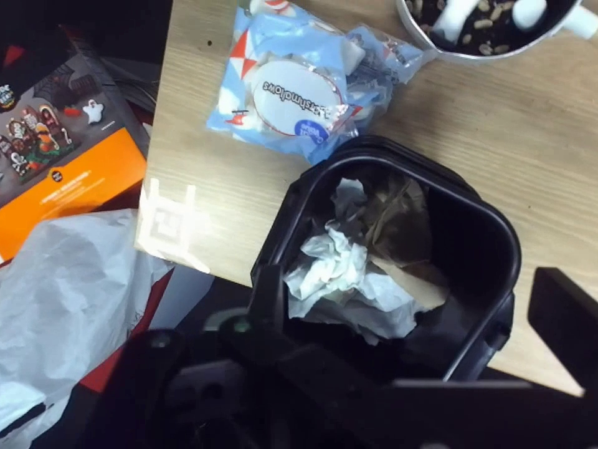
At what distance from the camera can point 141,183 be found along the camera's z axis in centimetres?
73.7

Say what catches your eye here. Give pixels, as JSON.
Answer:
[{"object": "top bin", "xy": [503, 239]}]

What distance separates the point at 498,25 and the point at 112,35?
109.0 centimetres

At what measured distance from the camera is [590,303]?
0.126m

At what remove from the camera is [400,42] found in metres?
0.416

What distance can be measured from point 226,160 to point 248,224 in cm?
8.3

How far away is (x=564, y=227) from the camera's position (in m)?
0.507

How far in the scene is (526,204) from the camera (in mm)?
509

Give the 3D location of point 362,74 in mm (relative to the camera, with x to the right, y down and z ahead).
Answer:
(64, -151, 457)

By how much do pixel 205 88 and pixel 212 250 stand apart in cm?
20.1

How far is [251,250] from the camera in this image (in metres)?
0.591

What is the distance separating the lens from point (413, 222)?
0.325 metres

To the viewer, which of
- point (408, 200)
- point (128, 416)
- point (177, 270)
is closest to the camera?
point (128, 416)

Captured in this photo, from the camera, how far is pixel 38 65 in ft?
2.361

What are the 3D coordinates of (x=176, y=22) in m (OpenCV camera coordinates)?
(-0.138, -0.229, 0.528)

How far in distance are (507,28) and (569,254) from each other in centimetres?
26.2

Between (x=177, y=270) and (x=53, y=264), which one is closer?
(x=53, y=264)

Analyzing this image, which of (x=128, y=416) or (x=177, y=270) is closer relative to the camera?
(x=128, y=416)
